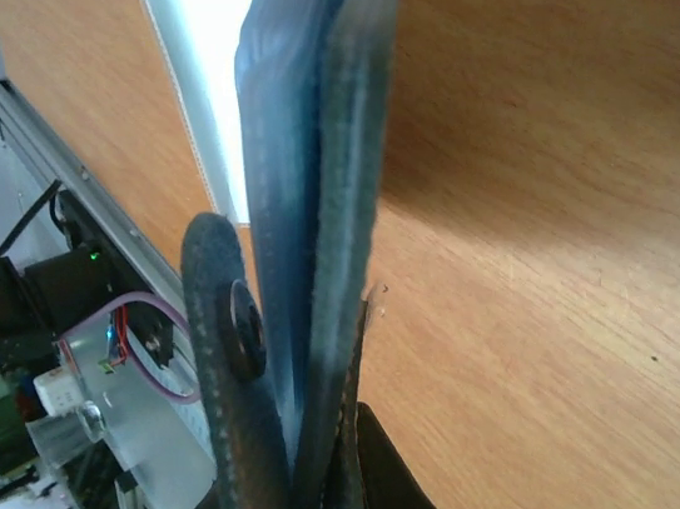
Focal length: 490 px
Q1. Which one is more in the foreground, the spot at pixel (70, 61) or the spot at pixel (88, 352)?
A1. That would be the spot at pixel (70, 61).

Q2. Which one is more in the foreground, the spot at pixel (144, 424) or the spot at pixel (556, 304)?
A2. That would be the spot at pixel (556, 304).

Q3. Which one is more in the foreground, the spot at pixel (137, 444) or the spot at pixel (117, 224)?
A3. That would be the spot at pixel (117, 224).

